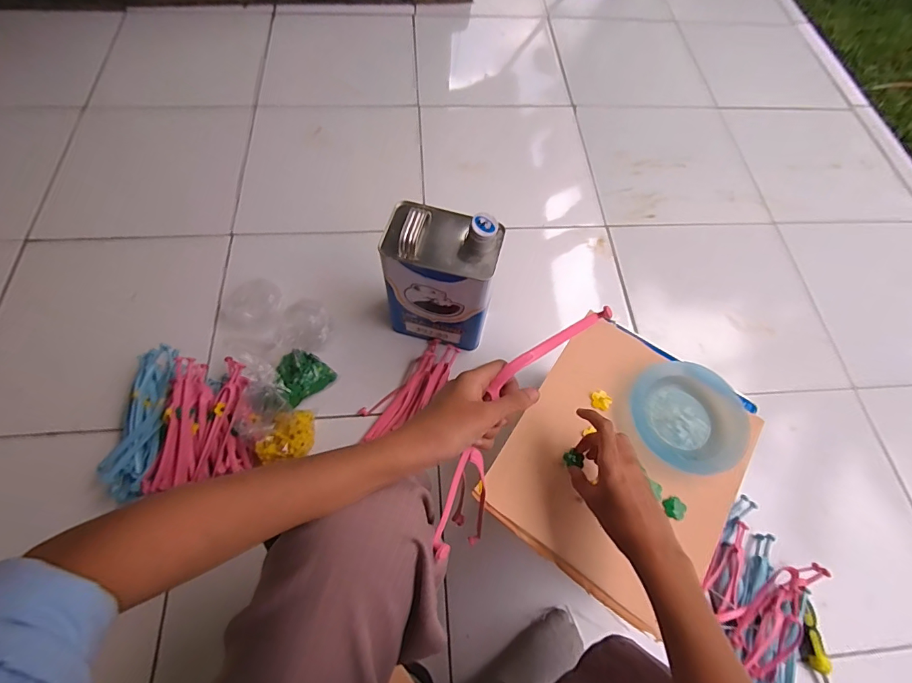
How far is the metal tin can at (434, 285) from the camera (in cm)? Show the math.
Opposite edges: (448, 210), (419, 338)
Actual size ~ 21.6 cm
Apparent size = sqrt((448 - 419)**2 + (338 - 210)**2) = 131 px
Focal length ~ 430 px
Distance from the camera = focal length * actual size / apparent size = 430 * 21.6 / 131 = 70.9 cm
